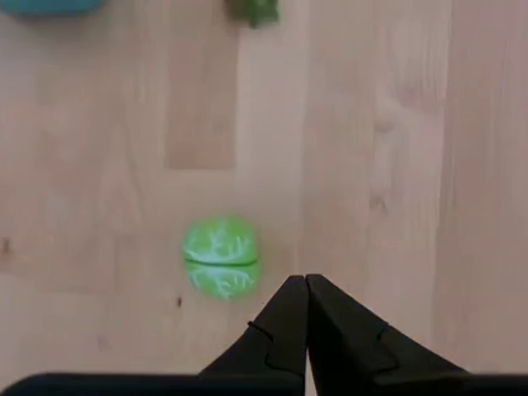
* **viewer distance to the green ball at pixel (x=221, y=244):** 0.240 m
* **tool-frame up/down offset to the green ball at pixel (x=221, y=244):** 0.041 m down
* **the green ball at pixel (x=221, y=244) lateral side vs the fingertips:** Left
